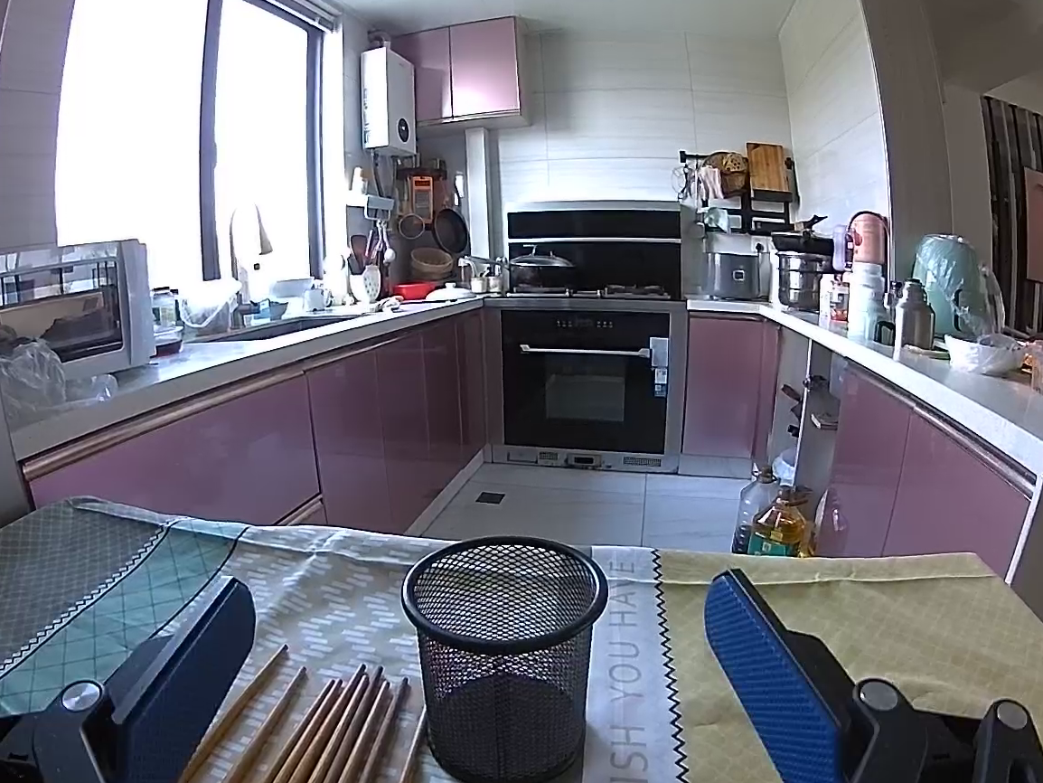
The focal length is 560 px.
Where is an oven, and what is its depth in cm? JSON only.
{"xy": [590, 374], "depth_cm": 248.9}
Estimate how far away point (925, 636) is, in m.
0.273
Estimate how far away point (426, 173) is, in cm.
284.3
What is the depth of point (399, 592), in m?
0.405
